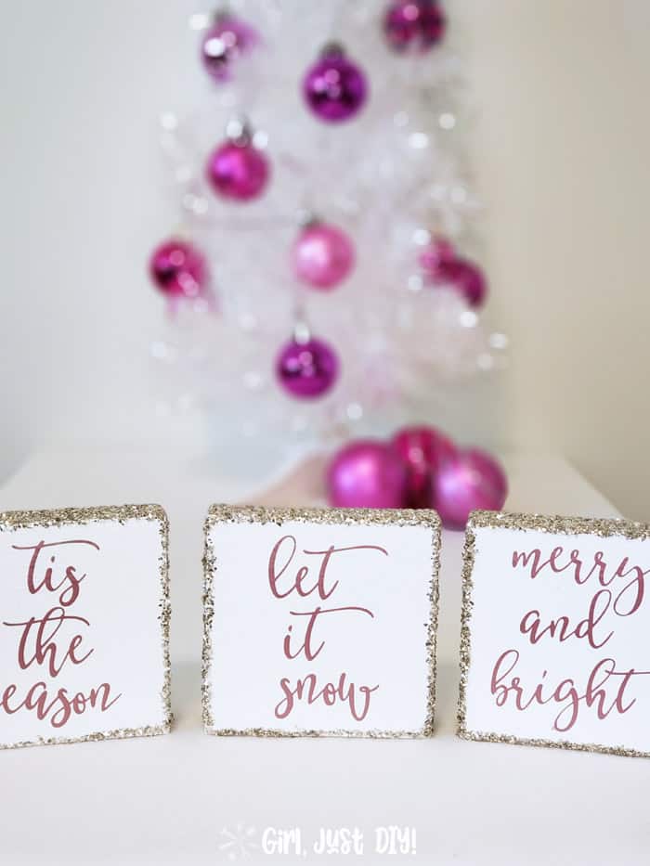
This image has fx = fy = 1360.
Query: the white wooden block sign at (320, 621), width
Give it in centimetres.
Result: 8.8 cm
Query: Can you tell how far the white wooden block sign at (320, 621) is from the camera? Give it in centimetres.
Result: 51.9 cm
